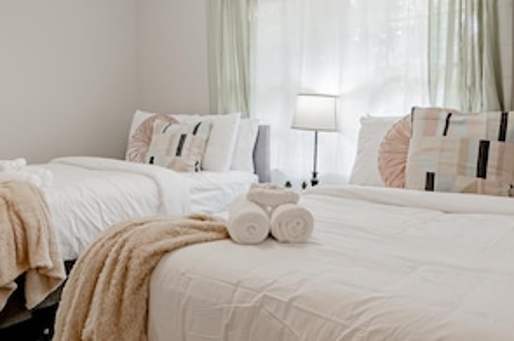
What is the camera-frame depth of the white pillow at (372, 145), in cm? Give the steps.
Edge pixels: (381, 116), (367, 185)
Physical size parallel to the image plane ≈ 38.7 cm
Size in the image = √((381 - 367)² + (185 - 116)²) = 70 px
Focal length ≈ 500 px
Distance = focal length × physical size / size in the image = 500 × 38.7 / 70 = 276.4 cm
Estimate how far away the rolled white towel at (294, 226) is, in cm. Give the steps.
Edge pixels: (269, 223), (314, 223)
Physical size parallel to the image plane ≈ 13.4 cm
Size in the image = 314 - 269 = 45 px
Distance = focal length × physical size / size in the image = 500 × 13.4 / 45 = 148.9 cm
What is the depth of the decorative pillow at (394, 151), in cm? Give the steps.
Edge pixels: (402, 117), (394, 188)
Physical size parallel to the image plane ≈ 36.1 cm
Size in the image = √((402 - 394)² + (188 - 117)²) = 71 px
Distance = focal length × physical size / size in the image = 500 × 36.1 / 71 = 254.2 cm
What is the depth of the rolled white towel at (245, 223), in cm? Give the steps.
Edge pixels: (243, 196), (243, 245)
Physical size parallel to the image plane ≈ 14.3 cm
Size in the image = 245 - 196 = 49 px
Distance = focal length × physical size / size in the image = 500 × 14.3 / 49 = 145.9 cm
